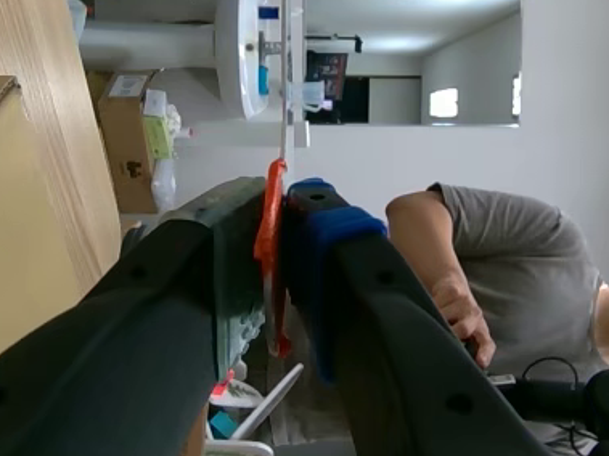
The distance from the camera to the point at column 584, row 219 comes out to 2.48 m.
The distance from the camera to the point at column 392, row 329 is 0.08 m.
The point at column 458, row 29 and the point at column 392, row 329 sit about 2.65 m from each other.
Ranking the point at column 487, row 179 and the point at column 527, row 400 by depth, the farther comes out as the point at column 487, row 179.
